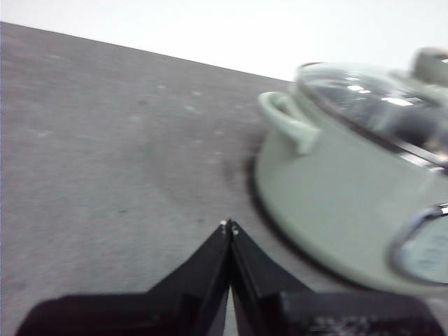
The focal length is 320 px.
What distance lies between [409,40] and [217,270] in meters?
0.909

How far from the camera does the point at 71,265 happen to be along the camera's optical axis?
0.780 ft

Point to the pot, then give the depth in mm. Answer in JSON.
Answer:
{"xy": [350, 203], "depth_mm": 248}

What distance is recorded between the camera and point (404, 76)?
0.292 m

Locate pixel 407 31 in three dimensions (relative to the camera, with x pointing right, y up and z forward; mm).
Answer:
(438, 337, 782)

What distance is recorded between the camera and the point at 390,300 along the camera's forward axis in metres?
0.056

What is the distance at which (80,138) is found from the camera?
371mm

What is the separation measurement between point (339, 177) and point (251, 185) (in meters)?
0.148

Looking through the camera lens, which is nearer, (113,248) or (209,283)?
(209,283)

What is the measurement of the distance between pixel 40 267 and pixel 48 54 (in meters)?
0.449

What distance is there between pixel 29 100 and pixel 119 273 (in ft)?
0.965

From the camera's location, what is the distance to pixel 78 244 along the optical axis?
0.253 meters

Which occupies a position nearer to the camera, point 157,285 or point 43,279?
point 157,285

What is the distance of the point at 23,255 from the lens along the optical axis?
0.766 ft

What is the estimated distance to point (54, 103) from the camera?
421 millimetres

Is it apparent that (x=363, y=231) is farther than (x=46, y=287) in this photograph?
Yes

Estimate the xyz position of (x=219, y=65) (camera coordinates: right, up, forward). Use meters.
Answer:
(-0.023, 0.245, 0.762)

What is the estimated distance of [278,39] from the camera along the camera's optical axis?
75.3 centimetres
